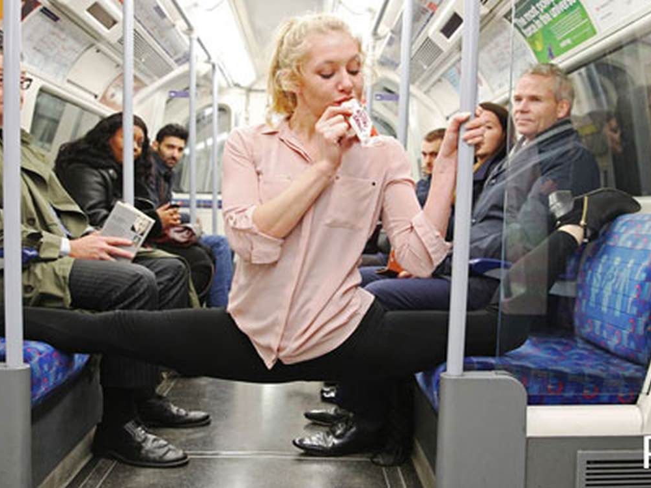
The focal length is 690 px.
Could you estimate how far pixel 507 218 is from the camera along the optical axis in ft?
6.08

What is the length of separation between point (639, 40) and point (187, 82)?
20.7 feet

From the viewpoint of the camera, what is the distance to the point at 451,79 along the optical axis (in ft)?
18.8

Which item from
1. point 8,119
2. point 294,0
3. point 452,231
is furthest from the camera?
point 294,0

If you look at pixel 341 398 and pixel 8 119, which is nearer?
pixel 8 119

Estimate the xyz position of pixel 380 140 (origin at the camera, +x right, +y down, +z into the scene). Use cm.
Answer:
(14, -26, 177)

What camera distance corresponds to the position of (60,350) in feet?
6.91

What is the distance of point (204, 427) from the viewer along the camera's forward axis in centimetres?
281

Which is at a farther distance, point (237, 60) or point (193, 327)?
point (237, 60)

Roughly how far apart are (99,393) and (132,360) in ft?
1.79

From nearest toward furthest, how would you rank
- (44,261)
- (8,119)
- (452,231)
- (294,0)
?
(8,119) < (44,261) < (452,231) < (294,0)

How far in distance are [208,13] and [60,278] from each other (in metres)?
4.14

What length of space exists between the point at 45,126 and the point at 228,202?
12.5 feet

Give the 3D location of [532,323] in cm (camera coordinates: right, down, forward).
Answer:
(57, 22, 193)

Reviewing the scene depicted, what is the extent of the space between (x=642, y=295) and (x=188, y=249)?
2778 millimetres

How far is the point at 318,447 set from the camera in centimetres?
249

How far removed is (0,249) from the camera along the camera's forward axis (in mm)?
2093

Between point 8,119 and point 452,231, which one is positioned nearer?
point 8,119

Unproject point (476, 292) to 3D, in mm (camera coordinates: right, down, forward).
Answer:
(477, 153, 2191)

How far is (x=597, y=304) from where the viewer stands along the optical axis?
1.98 m

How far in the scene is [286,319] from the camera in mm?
1753

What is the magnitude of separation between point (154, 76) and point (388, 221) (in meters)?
5.42

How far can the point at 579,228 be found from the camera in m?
1.96
